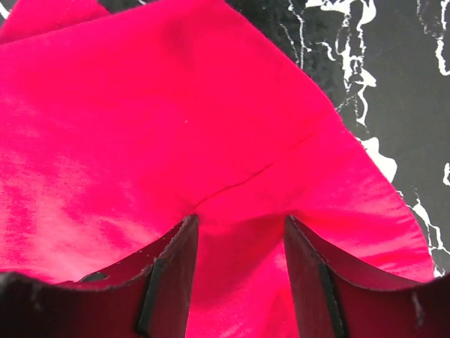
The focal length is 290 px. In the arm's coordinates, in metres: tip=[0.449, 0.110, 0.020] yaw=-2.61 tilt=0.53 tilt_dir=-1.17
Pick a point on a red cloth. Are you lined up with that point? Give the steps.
Red cloth: pixel (148, 116)
Going straight down, the gripper lands at: (239, 221)
Error right in the picture: about -0.039 m
Error up in the picture: about 0.054 m
Picture right, in the arm's axes = (cos(yaw), sin(yaw)) = (cos(-2.61), sin(-2.61)) = (-0.862, -0.507)
Picture up, in the arm's axes = (-sin(yaw), cos(yaw)) = (0.507, -0.862)
Move = error right * picture right + error up * picture up = -0.039 * (-0.862, -0.507) + 0.054 * (0.507, -0.862) = (0.061, -0.027) m
New position = tip + move = (0.449, 0.110) + (0.061, -0.027) = (0.510, 0.083) m
Length of the move = sqrt(0.061^2 + (-0.027)^2) = 0.067 m
Lined up (within 0.02 m)? 0.067 >= 0.02, so no
